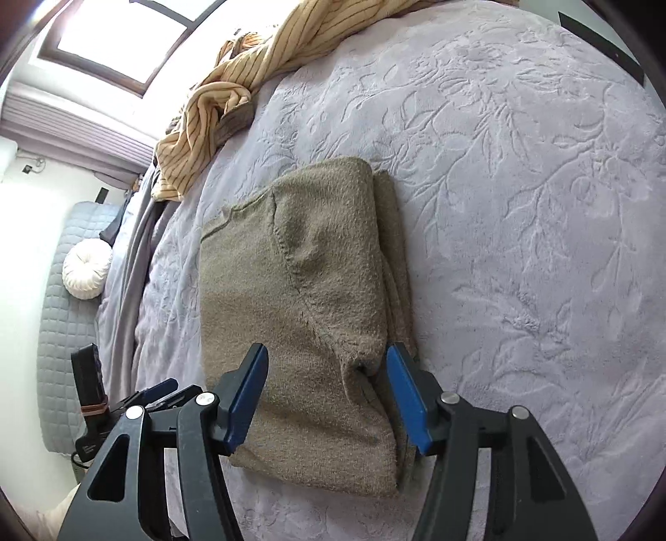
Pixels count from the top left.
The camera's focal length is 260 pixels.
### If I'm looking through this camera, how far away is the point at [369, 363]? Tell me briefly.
In this image, the depth of the point at [369, 363] is roughly 133 millimetres.

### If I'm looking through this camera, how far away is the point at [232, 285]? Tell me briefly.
In this image, the depth of the point at [232, 285] is roughly 224 millimetres.

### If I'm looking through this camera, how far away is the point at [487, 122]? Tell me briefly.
In this image, the depth of the point at [487, 122] is roughly 126 millimetres.

